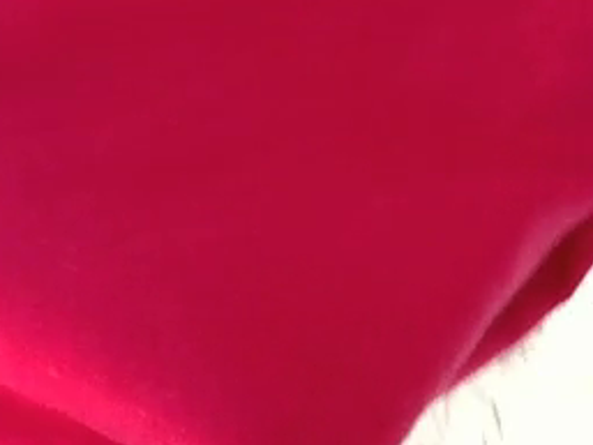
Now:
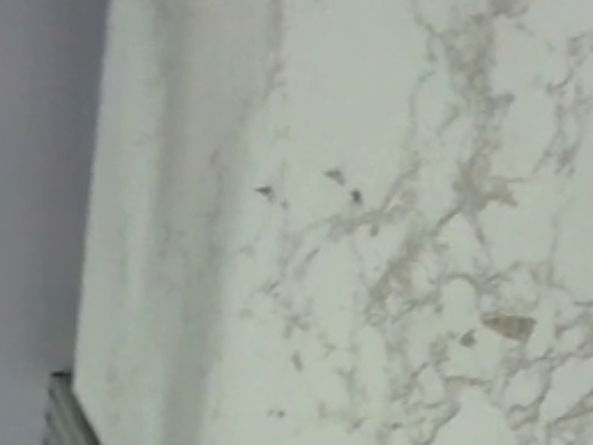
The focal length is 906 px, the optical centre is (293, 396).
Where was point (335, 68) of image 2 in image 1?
out of view
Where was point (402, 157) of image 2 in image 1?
out of view
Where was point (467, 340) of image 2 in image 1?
out of view
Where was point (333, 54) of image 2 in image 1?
out of view
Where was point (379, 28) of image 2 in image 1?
out of view
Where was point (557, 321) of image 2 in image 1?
out of view
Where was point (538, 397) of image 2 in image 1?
out of view
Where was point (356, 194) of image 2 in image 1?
out of view
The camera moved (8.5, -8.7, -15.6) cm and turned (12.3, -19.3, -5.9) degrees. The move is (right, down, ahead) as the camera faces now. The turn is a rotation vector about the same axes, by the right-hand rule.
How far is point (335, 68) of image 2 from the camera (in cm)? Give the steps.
In image 1: out of view, so can't triangulate
Depth ≈ 39.2 cm
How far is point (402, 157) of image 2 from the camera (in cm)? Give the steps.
In image 1: out of view, so can't triangulate
Depth ≈ 35.4 cm
